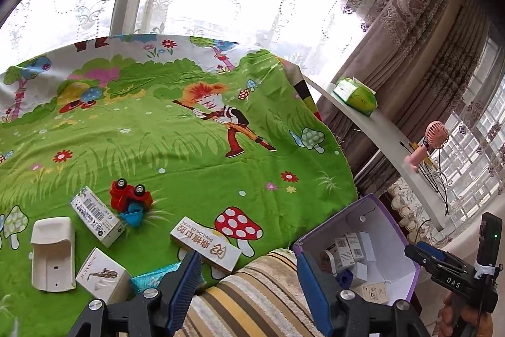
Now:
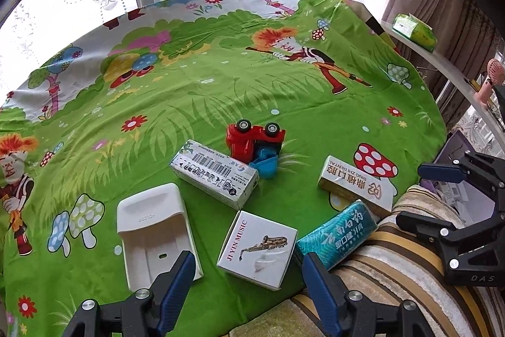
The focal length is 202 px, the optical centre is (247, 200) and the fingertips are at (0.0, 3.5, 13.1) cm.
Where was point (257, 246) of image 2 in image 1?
[98, 273]
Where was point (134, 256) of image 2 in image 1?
[39, 263]
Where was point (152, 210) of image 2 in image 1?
[52, 233]
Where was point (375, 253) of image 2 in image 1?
[195, 302]
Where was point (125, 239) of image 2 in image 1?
[36, 249]
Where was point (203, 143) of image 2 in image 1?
[95, 190]
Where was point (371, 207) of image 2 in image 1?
[213, 265]
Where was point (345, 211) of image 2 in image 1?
[176, 264]
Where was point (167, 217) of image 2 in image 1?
[59, 240]
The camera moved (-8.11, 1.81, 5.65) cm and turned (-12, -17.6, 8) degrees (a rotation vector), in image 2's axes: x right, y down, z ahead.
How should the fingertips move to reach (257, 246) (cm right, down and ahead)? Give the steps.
Match in image 1: (98, 273)
Lens distortion: too large to triangulate
Estimated depth ~ 12.1 cm
Right of the camera = (x - centre x) * depth / focal length = (257 - 247) * 12.1 / 202 = 0.6 cm
Down from the camera = (y - centre y) * depth / focal length = (246 - 200) * 12.1 / 202 = 2.8 cm
Offset = (right, down, depth) - fingertips = (0.6, 2.8, 12.1) - (0.0, 3.5, 13.1) = (0.6, -0.7, -1.0) cm
Between the fingers? yes
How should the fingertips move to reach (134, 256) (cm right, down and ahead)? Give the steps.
Match in image 1: (39, 263)
Lens distortion: too large to triangulate
Estimated depth ~ 14.8 cm
Right of the camera ~ -9.7 cm
Down from the camera ~ 4.7 cm
Offset = (right, down, depth) - fingertips = (-9.7, 4.7, 14.8) - (0.0, 3.5, 13.1) = (-9.7, 1.2, 1.7) cm
Between the fingers? no
